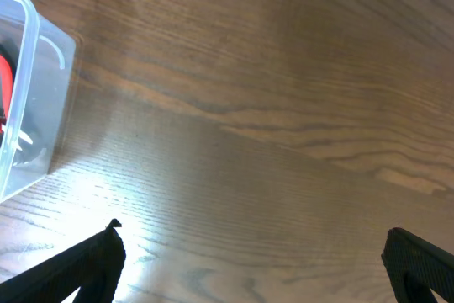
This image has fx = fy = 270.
Check whether the container located at (34, 108) lies right of the TCP. Answer yes or no.
No
Check whether the pliers located at (7, 71) lies right of the TCP. Answer yes or no.
No
Along the gripper's pointing direction, would the pliers located at (7, 71) lie beyond a 14 centimeters advance? Answer yes or no.
Yes
How far in front of the end effector tip, along its axis, is the container located at (34, 108) (centimeters)?
21.6
